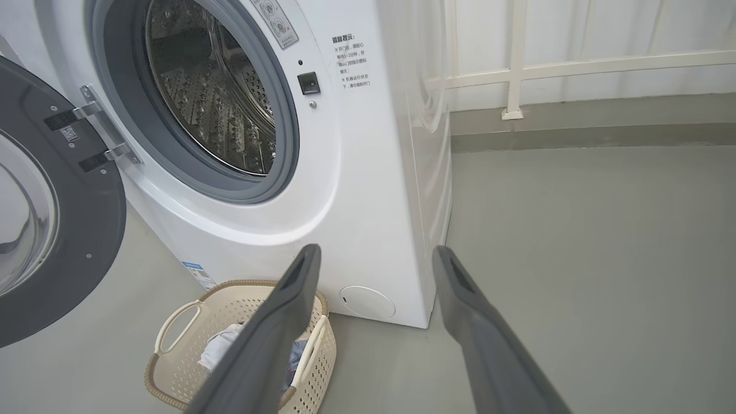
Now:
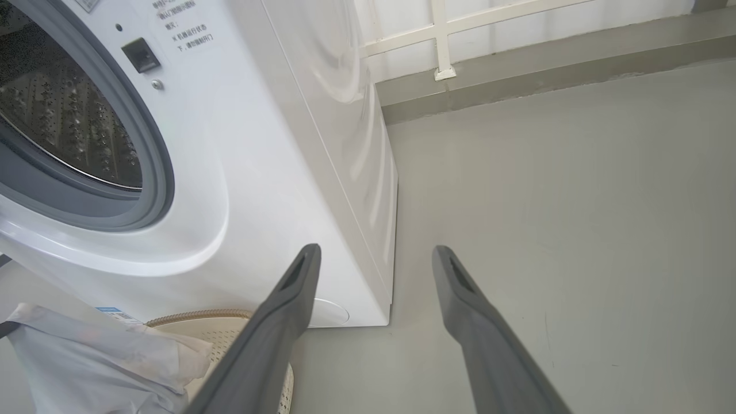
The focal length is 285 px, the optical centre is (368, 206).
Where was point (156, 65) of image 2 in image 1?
[317, 92]
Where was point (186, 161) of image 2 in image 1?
[310, 161]
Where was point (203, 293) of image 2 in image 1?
[280, 266]
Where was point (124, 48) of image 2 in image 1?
[299, 76]
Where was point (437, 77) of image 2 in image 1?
[504, 116]
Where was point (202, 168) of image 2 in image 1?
[320, 167]
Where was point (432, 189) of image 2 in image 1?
[484, 219]
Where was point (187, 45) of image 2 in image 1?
[350, 85]
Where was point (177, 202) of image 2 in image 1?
[289, 189]
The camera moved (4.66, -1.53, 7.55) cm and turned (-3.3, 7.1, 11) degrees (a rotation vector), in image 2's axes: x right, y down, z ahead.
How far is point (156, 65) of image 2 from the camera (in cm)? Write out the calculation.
In image 1: (317, 92)
Lens distortion: too large to triangulate
Depth ~ 21.0 cm
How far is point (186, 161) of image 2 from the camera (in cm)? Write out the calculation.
In image 1: (310, 161)
Lens distortion: small
With the camera's turn undone = (310, 161) rotated by (3.3, -7.1, -11) degrees = (262, 158)
Disparity in x = 262 - 186 = 76 px
Pixels from centre = 262 - 368 = -106 px
Depth = (focal length * move right - pixels from centre * move ahead) / disparity = (285 * 4.66 - (-106) * 7.55) / 76 = (1328.1 - (-800.3)) / 76 = 2128.4 / 76 = 28.0 cm
